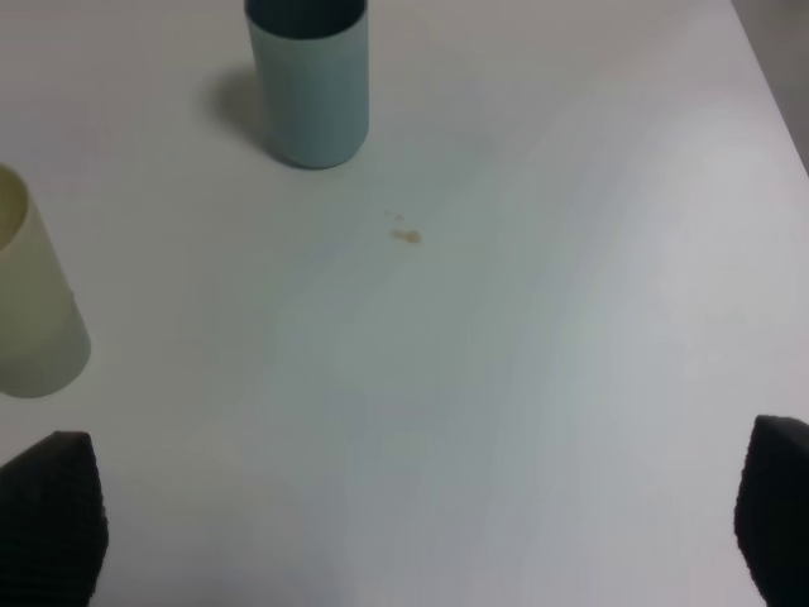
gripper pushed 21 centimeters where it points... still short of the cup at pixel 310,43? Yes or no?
Yes
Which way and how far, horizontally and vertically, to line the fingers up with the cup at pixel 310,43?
4.4 centimeters to the left and 4.3 centimeters up in the gripper frame.
